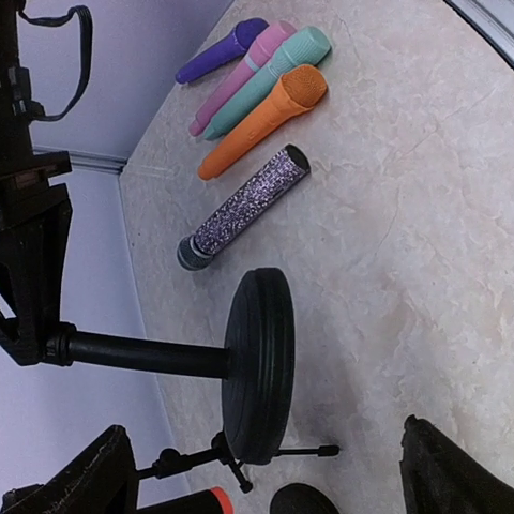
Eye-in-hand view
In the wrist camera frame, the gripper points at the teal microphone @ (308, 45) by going up.
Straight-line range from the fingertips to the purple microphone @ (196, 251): forty-two centimetres.
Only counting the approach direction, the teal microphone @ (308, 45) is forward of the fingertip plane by thirty-six centimetres.
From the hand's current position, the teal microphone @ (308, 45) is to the right.
